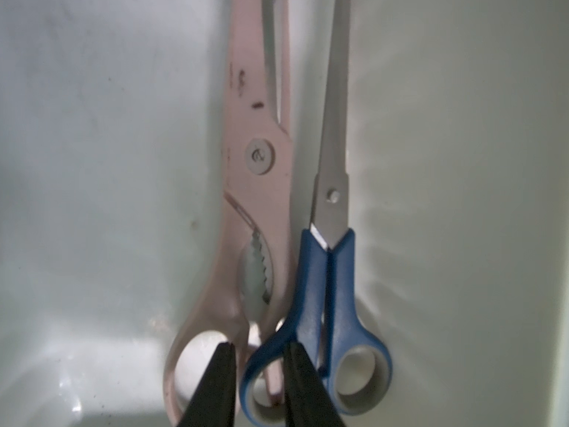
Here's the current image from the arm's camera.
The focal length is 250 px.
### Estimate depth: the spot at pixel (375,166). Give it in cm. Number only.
9.8

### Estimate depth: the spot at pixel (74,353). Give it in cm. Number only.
9.1

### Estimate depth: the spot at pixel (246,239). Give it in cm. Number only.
8.9

